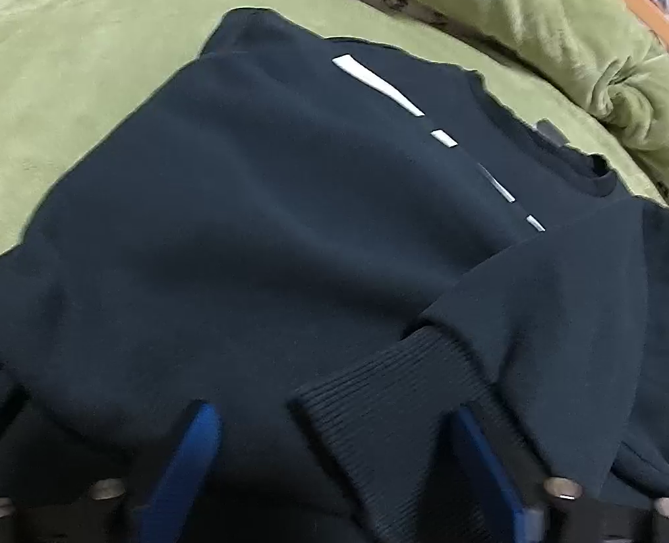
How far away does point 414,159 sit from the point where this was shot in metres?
0.166 m
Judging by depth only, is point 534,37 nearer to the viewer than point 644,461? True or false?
false
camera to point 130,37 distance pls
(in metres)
0.224 m
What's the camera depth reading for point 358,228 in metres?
0.148 m
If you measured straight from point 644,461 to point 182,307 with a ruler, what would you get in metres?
0.207 m
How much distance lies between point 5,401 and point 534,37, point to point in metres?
0.523 m
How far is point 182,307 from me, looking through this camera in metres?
0.117 m
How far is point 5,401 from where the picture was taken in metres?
0.085 m
